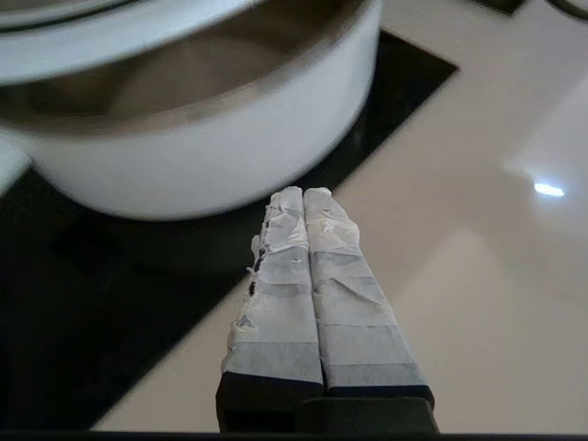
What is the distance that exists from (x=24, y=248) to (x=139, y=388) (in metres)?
0.146

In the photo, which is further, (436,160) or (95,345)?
(436,160)

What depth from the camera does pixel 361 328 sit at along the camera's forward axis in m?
0.088

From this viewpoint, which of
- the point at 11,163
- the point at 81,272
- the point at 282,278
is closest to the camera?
the point at 282,278

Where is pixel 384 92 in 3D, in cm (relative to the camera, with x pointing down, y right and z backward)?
(-11.0, 7.7, -34.9)

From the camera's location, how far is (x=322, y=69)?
0.226m

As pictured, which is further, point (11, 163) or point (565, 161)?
point (565, 161)

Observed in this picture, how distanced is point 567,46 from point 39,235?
1.558 feet

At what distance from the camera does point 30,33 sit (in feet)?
0.540

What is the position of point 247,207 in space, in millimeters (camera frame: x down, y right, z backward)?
(-10, -36, -303)

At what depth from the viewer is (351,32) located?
0.225 metres

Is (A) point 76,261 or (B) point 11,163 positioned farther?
(A) point 76,261

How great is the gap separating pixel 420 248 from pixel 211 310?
15.3 centimetres

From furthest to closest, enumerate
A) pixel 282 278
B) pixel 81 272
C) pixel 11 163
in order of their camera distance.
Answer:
1. pixel 81 272
2. pixel 11 163
3. pixel 282 278

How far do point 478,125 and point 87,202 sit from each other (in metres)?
0.312

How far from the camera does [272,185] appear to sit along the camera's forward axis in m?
0.292

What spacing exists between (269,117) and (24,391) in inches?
9.40

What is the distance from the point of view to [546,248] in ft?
0.933

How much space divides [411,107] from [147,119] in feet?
0.754

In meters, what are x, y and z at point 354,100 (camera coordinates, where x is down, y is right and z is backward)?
(-0.089, 0.044, -0.299)

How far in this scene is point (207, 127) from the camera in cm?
21.2

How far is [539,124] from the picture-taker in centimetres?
32.9

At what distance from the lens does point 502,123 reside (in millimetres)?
331
